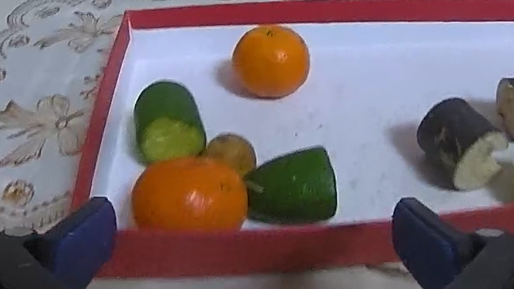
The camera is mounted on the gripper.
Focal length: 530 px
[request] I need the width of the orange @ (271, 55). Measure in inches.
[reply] Somewhere near 1.7 inches.
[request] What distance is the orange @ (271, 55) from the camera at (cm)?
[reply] The camera is 28.1 centimeters from the orange @ (271, 55).
